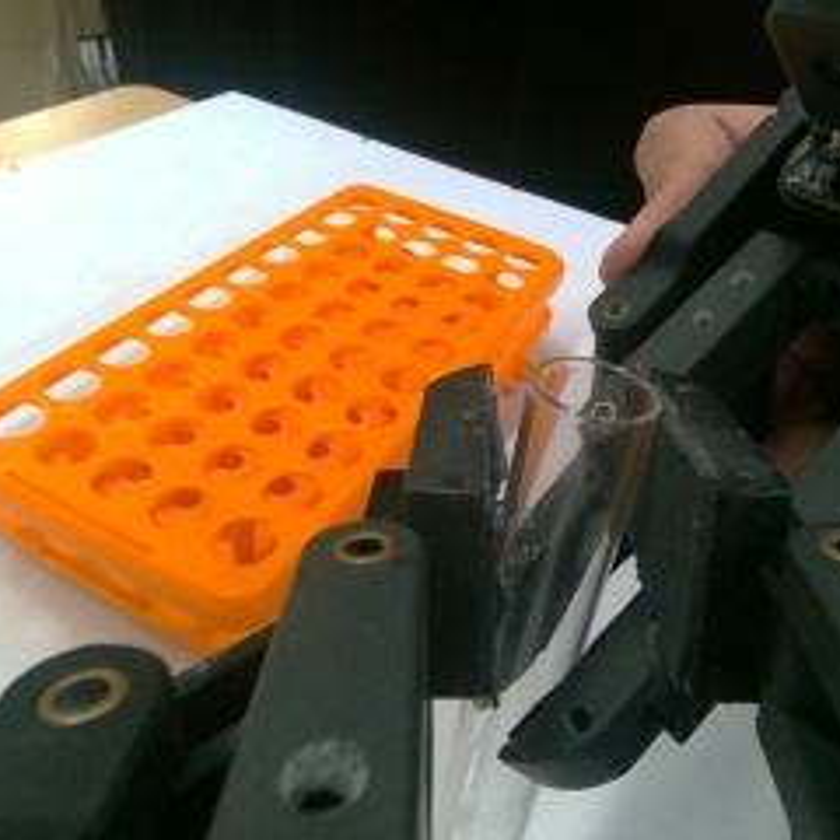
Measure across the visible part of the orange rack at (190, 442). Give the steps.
Actual size ≈ 24.1 cm
Edges: (44, 559), (552, 257)
Apparent size = √((552 − 44)² + (559 − 257)²) = 591 px
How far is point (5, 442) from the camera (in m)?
0.229
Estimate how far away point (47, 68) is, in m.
1.601
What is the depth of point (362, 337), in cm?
29.3
